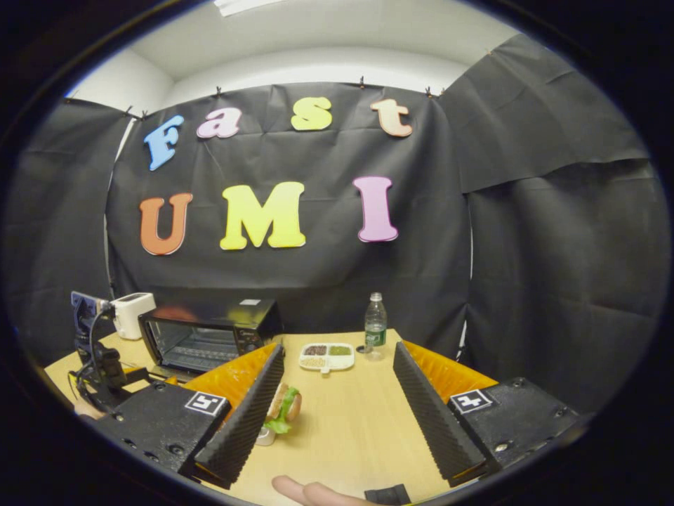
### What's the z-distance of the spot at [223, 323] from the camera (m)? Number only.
0.425

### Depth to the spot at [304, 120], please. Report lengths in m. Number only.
0.881

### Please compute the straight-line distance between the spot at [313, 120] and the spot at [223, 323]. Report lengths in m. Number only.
0.997

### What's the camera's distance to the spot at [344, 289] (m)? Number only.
0.876

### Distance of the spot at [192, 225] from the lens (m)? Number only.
0.821

